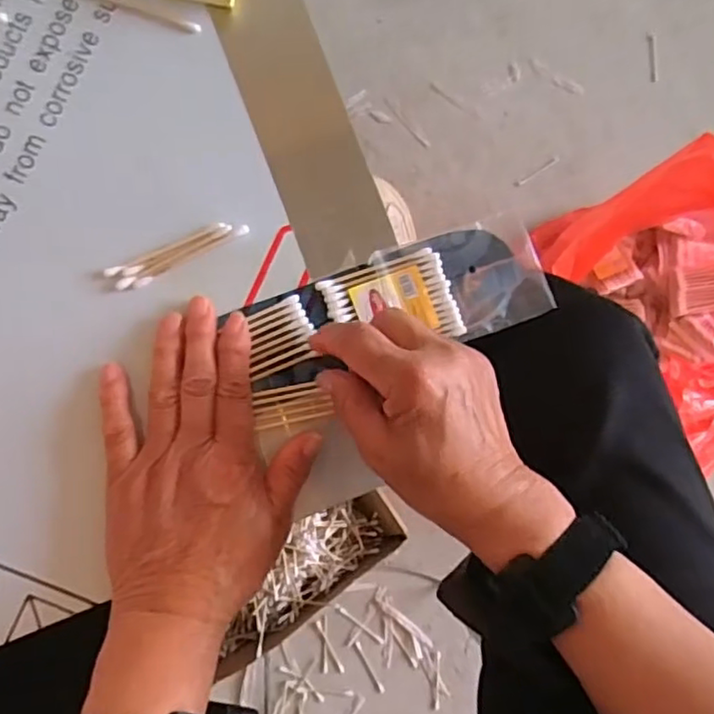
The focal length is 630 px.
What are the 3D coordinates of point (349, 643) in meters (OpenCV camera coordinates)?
(-0.009, 0.360, 0.791)

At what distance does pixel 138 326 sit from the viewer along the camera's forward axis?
13.88 inches

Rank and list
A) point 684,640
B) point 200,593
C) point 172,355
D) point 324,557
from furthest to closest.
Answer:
point 324,557 → point 172,355 → point 200,593 → point 684,640

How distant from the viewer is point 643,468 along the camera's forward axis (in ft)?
1.094

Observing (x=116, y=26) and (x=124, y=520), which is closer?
(x=124, y=520)

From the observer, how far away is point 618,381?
0.349m

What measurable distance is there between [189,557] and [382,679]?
579 mm

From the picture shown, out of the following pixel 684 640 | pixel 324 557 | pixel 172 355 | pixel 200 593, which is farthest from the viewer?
pixel 324 557

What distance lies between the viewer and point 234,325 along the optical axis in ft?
1.132

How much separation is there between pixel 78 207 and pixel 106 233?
21mm

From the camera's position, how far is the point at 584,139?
2.835 feet

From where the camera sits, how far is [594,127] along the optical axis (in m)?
0.863

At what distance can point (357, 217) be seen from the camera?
37.3 centimetres

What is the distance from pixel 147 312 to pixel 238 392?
70 mm

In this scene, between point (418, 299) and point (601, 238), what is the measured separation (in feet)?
1.046

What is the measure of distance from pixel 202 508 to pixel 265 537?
0.116 feet

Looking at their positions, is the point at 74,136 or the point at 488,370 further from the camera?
the point at 74,136

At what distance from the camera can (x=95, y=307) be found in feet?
1.140

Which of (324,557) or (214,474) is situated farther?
(324,557)

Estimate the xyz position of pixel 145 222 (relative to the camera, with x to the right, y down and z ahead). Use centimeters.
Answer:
(-12.0, -7.6, 35.6)

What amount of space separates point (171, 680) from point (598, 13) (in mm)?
969

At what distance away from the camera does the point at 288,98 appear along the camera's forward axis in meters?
0.371

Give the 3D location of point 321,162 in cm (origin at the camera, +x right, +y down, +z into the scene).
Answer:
(-2.1, -11.5, 37.0)
